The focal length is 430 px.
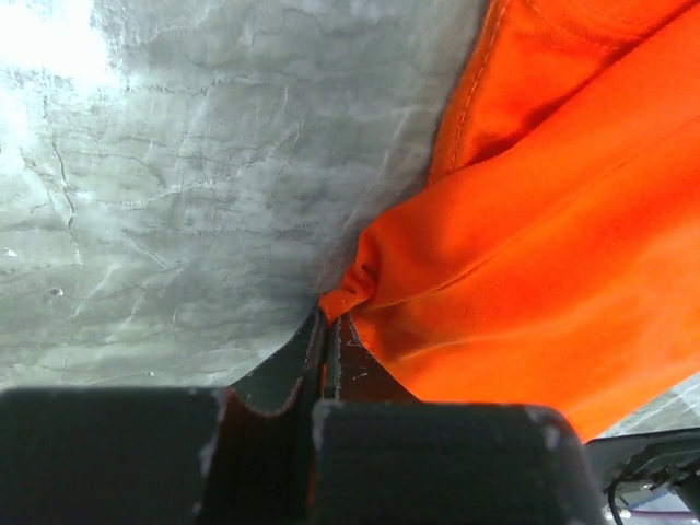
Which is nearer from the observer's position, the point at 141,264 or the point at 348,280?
the point at 141,264

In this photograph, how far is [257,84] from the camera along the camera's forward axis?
0.10 metres

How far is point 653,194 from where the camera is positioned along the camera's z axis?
13.4 cm

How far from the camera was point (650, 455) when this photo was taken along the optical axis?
346mm

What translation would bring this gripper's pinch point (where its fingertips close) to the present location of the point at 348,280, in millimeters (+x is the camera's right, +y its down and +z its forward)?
(6, -13, -8)

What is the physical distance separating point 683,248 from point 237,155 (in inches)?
5.98

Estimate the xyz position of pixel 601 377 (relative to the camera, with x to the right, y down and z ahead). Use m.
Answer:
(0.114, 0.051, 0.191)

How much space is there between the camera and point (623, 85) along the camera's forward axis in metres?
0.11

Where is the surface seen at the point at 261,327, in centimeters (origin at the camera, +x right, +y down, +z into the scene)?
(-3.0, 2.2, 14.8)

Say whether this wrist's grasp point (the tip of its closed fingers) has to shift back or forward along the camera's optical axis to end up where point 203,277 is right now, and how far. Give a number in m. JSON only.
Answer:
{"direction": "back", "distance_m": 0.021}

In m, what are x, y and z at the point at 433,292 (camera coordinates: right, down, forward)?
(0.027, 0.009, 0.136)

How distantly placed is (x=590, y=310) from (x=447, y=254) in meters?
0.07

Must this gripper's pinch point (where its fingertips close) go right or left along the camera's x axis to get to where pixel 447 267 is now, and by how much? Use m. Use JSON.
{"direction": "right", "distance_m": 0.036}

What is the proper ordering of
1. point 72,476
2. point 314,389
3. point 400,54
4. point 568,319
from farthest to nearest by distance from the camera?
point 568,319, point 400,54, point 314,389, point 72,476

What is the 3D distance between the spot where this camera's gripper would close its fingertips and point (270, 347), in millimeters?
26

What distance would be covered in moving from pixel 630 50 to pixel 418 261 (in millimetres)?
79

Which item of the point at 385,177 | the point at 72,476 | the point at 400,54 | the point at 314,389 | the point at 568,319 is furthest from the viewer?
the point at 568,319

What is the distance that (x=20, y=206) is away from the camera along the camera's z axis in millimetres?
101

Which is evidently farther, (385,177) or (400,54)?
(385,177)

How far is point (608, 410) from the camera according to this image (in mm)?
218

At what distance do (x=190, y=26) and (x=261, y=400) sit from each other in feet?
0.25

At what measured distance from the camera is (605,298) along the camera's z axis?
0.496 ft

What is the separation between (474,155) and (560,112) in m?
0.03

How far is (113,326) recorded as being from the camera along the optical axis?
5.17 inches

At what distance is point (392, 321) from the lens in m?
0.15

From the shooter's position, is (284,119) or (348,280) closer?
(284,119)
